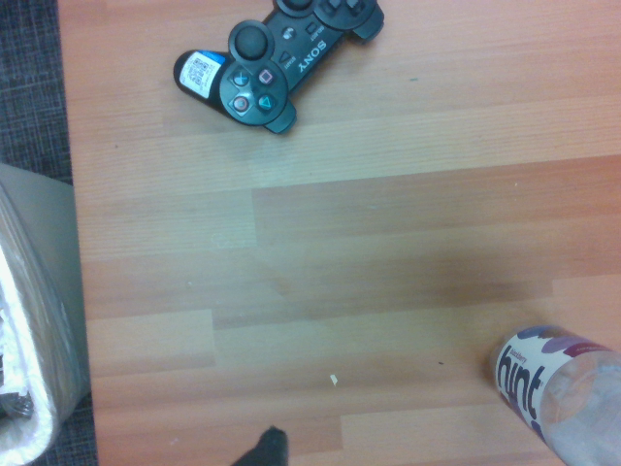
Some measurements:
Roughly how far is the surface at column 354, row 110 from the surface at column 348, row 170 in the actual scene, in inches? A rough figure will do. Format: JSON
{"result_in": 2}
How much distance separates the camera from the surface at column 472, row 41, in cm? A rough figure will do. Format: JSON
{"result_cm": 43}
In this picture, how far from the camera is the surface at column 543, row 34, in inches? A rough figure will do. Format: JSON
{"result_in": 17}
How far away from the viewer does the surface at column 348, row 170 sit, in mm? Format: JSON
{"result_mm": 431}
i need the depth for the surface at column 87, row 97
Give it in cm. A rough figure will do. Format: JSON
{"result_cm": 44}
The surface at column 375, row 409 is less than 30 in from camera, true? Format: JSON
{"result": true}
